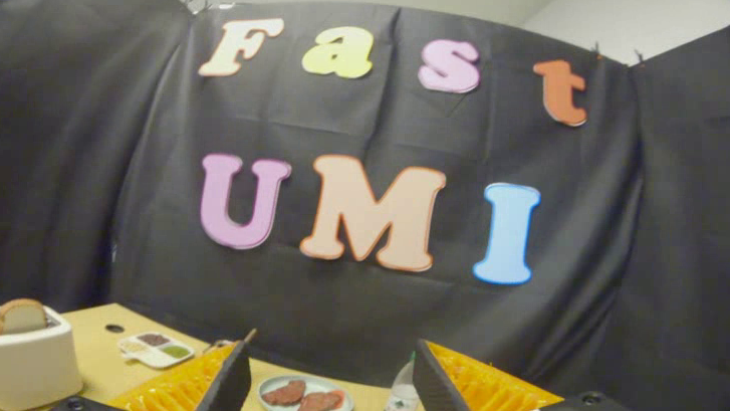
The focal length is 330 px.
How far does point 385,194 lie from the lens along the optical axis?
0.933 meters

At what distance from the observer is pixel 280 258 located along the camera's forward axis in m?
0.939

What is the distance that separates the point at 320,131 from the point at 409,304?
25.43 inches

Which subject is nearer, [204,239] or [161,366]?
[161,366]

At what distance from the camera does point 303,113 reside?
1.009m

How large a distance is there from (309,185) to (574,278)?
0.863 m

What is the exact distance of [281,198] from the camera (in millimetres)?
967

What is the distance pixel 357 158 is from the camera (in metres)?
0.962

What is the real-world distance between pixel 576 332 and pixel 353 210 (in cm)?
82.3

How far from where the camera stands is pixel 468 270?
0.873 metres

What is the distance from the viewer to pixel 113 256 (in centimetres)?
95.3

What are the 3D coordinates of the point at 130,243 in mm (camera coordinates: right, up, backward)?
(-843, -150, -963)

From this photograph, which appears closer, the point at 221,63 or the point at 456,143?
the point at 456,143

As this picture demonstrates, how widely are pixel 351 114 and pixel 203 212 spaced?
1.970 ft

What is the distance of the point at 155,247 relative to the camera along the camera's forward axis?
3.203 feet

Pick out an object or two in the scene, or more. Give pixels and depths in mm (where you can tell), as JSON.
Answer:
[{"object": "pale plate", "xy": [305, 400], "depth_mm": 568}, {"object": "small bottle", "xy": [401, 401], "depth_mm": 477}, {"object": "divided white dish", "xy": [156, 350], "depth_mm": 608}, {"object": "white toaster", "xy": [17, 357]}]

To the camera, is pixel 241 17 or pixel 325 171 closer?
pixel 325 171

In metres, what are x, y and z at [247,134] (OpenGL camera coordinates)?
(-0.384, 0.274, -1.018)
